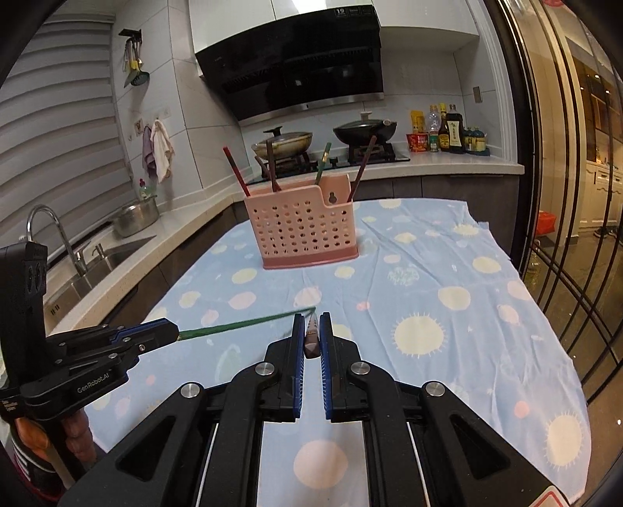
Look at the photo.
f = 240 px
<question>need distance the basket at (304, 228) to the brown chopstick at (312, 335)
I need it in meters.</question>
<answer>0.308m</answer>
<question>Let me know the depth of the brown chopstick at (312, 335). I need it in meters.</question>
<answer>0.117m</answer>
<question>If you measured straight from the spot at pixel (304, 149) to the spot at pixel (405, 441) with a ruler, what would you get (meters)?</question>
<answer>1.250m</answer>
<question>Let me check the distance from the spot at pixel (431, 280) to the spot at pixel (467, 339). I need it in meters.</question>
<answer>0.121m</answer>
<question>I need the actual distance from the spot at pixel (304, 167) to the spot at pixel (310, 59), not the on-screen one. I need it in meters.</question>
<answer>0.574m</answer>
